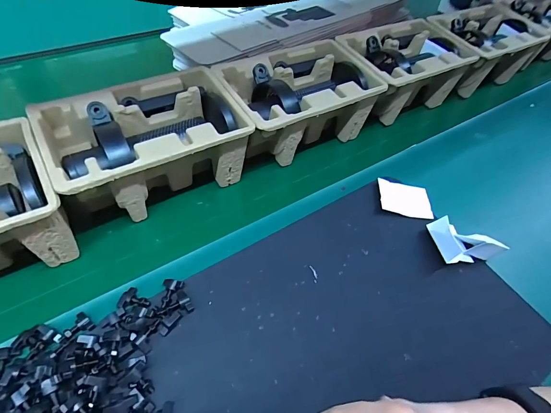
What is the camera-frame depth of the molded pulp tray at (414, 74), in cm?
61.7
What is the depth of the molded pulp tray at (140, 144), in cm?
44.6
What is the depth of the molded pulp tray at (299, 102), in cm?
52.5
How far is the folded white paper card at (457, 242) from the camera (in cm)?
44.8
